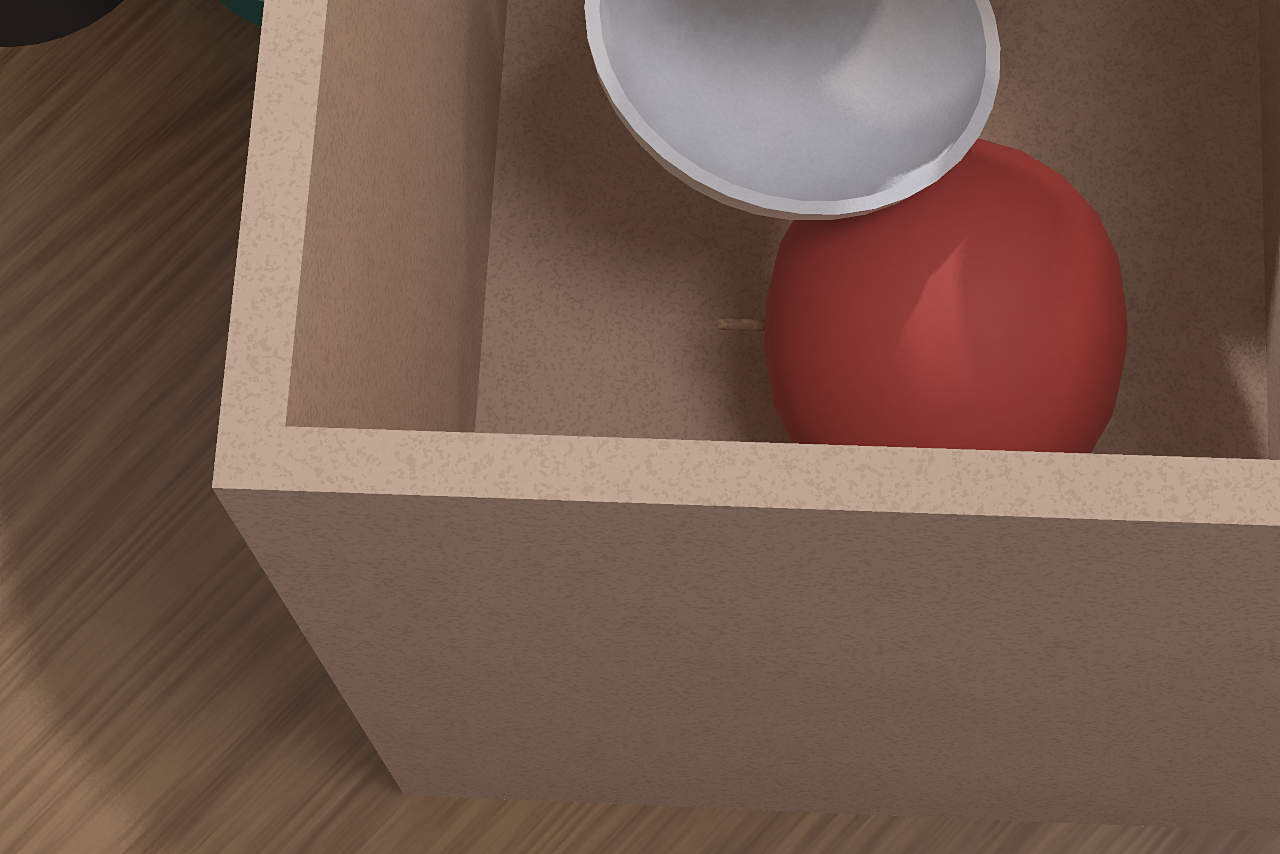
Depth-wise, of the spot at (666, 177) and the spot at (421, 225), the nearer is the spot at (421, 225).
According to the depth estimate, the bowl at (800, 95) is 586 millimetres from the camera.
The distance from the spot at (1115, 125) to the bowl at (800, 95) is 108 millimetres.
